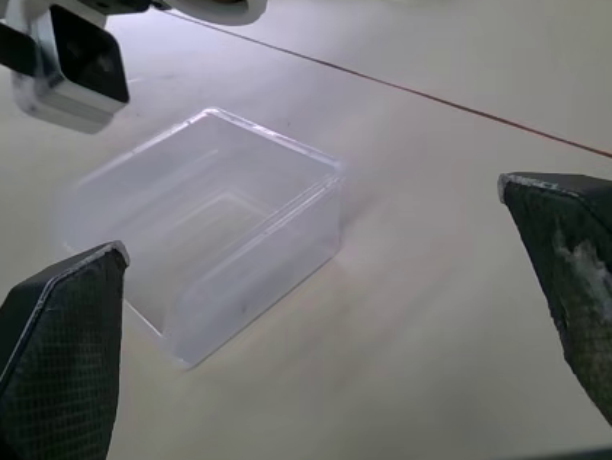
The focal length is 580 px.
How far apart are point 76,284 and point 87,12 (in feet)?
0.667

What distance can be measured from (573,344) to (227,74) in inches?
15.11

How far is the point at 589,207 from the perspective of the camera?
7.6 centimetres

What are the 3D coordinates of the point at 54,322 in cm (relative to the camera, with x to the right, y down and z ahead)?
(-3.2, 1.2, 7.1)

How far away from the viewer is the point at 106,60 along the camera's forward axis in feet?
0.811

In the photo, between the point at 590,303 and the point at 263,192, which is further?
the point at 263,192

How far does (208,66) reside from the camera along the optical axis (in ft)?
1.462

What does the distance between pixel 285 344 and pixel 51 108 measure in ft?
0.449

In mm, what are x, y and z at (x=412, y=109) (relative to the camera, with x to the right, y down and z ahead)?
(65, -75, 360)

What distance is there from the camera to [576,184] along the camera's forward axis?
0.083 m

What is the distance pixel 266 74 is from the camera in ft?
1.389

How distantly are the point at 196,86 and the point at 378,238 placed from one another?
0.215 metres

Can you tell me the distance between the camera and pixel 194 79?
1.402 feet

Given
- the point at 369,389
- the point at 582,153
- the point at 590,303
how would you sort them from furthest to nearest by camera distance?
the point at 582,153
the point at 369,389
the point at 590,303

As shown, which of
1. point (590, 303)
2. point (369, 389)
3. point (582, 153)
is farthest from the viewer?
point (582, 153)

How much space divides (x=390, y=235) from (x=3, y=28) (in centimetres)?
18.8

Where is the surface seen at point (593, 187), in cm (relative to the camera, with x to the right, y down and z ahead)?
(3.9, -0.6, 8.1)

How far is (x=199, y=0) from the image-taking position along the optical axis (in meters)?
0.223

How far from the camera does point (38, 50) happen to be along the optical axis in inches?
8.76

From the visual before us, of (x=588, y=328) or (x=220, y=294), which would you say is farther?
(x=220, y=294)

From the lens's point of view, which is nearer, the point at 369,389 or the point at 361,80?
the point at 369,389

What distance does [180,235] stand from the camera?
0.919 feet

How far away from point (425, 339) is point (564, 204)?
0.501ft
